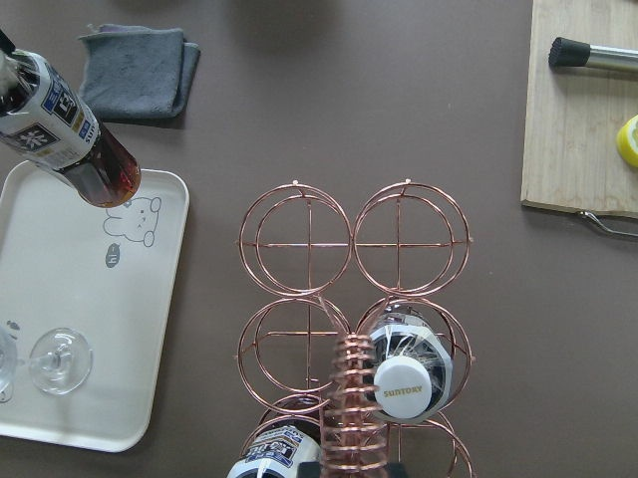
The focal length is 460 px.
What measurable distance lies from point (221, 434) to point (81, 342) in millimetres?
184

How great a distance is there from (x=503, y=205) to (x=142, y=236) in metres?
0.411

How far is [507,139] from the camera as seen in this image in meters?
0.539

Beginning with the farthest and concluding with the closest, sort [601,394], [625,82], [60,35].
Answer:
[60,35] > [625,82] > [601,394]

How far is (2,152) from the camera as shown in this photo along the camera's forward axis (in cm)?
56.3

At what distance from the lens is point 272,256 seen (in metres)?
0.519

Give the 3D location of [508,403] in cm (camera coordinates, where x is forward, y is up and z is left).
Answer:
(47.3, -16.6, -19.3)

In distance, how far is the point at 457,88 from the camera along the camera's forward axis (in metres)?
0.557

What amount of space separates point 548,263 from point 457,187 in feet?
0.420

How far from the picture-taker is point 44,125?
34.6 cm

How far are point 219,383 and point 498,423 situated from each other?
290 mm

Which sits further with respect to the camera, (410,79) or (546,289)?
(410,79)

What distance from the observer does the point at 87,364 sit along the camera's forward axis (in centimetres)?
49.8

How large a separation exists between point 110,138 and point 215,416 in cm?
29.4

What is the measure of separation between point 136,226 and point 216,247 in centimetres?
9.8

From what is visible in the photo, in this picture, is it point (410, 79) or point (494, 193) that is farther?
point (410, 79)

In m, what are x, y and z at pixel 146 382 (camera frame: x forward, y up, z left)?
(0.492, -0.150, 0.184)

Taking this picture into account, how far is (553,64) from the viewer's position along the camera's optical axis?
1.765ft

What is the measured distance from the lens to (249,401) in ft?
1.589

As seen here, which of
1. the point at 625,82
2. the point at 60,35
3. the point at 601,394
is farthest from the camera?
the point at 60,35

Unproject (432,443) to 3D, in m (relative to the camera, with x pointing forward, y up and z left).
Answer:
(0.467, -0.204, -0.114)

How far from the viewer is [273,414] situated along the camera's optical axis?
479 mm

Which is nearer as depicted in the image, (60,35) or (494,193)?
(494,193)
